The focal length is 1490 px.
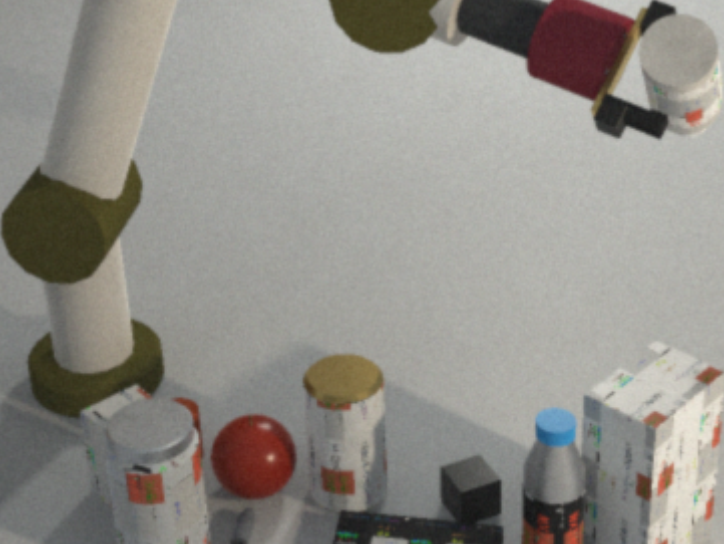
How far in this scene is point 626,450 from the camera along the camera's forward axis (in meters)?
1.118

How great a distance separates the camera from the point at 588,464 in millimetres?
1155

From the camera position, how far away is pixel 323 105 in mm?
1934

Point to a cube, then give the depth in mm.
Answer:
[470,490], 1232 mm

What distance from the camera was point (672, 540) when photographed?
3.862 ft

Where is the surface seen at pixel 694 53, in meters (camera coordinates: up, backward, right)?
(0.160, -1.090, 0.244)

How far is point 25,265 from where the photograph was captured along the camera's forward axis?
1.316 m

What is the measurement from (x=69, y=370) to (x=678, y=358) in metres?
0.568

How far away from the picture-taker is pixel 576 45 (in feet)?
3.811

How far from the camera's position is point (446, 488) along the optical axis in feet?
4.128

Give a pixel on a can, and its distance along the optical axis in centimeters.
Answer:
(345,432), 121.7 centimeters

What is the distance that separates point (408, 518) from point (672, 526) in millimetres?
211

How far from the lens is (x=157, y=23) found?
120.1 centimetres

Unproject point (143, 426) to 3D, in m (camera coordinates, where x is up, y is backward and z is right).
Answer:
(-0.119, -1.159, -0.169)
